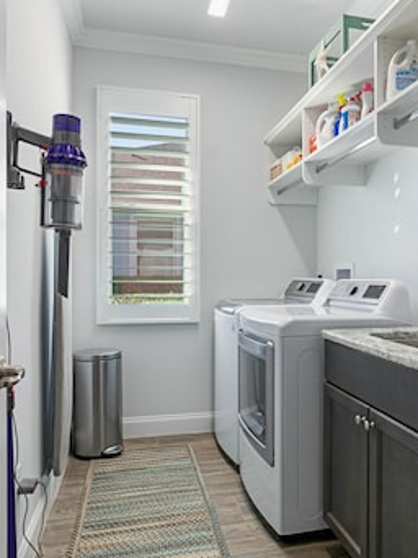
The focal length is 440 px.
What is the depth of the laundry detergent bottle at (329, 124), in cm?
242.6
